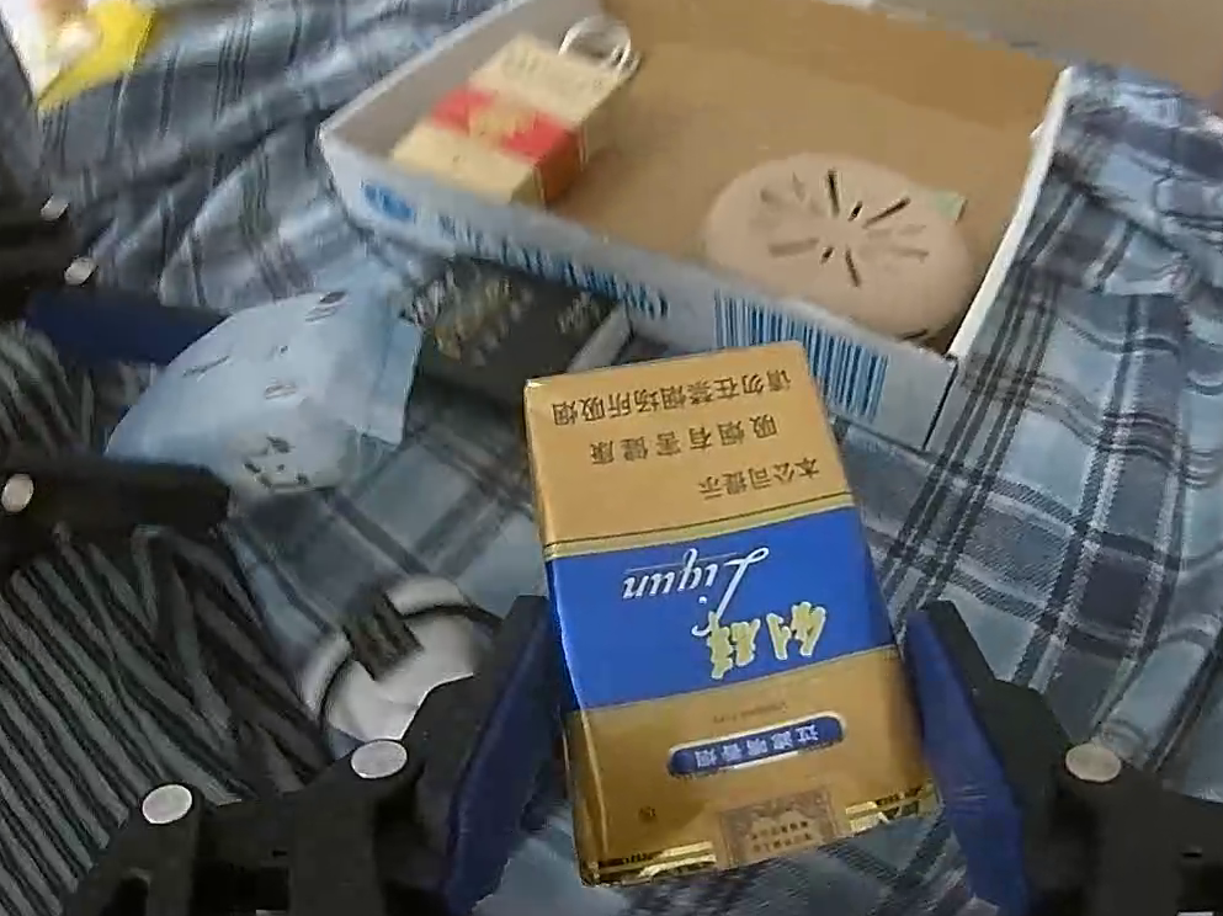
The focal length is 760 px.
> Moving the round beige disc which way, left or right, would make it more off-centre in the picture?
Right.
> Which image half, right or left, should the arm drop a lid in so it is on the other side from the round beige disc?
Left.
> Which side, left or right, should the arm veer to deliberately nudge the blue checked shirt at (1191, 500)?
Right.
